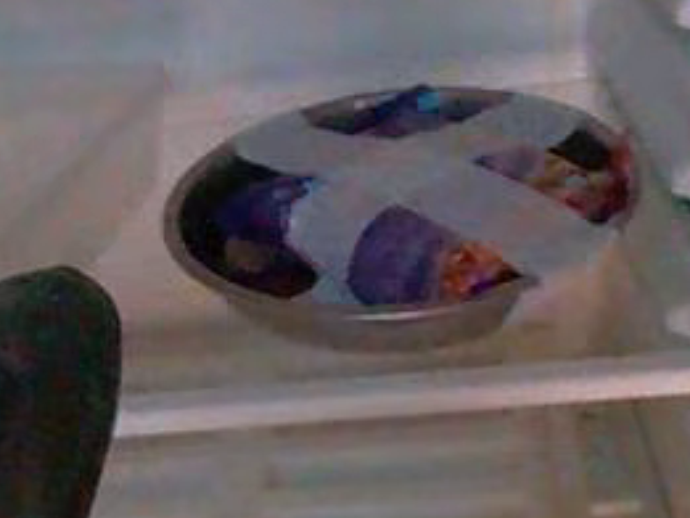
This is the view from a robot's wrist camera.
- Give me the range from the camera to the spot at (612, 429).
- About 463 mm.
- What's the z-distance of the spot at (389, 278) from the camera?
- About 303 mm.
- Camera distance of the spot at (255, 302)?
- About 309 mm.
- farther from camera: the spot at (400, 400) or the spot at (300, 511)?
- The spot at (300, 511).
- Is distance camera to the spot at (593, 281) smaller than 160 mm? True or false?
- False.
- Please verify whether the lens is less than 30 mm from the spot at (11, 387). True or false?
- False.
